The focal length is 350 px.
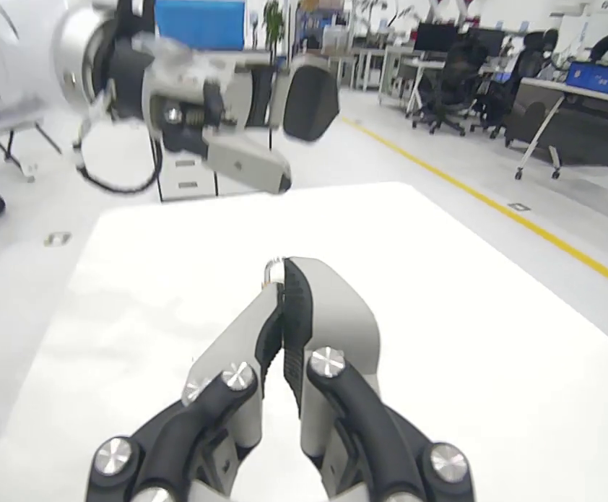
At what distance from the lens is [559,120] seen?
285.1cm

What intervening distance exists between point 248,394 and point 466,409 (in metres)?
0.279

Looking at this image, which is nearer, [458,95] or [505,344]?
[505,344]

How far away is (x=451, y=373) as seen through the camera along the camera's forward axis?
0.325 meters

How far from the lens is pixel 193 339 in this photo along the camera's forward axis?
34.8 cm

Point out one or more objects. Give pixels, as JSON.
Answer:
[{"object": "key", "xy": [271, 270]}]

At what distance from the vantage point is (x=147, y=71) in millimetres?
207

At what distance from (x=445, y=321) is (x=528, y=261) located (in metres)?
1.803

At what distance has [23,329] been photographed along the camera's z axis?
3.876 ft

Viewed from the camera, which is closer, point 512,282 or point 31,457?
point 31,457

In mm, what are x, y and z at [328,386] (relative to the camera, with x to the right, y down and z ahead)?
(6, 33, 82)

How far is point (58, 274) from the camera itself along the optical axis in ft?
4.925

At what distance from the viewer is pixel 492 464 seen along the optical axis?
0.251 meters

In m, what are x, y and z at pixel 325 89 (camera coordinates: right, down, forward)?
(0.016, -0.121, 0.267)

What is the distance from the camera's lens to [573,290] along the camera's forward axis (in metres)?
1.668

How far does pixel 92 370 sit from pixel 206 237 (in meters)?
0.277

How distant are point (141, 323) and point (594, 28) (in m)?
4.505

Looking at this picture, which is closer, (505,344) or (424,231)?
(505,344)
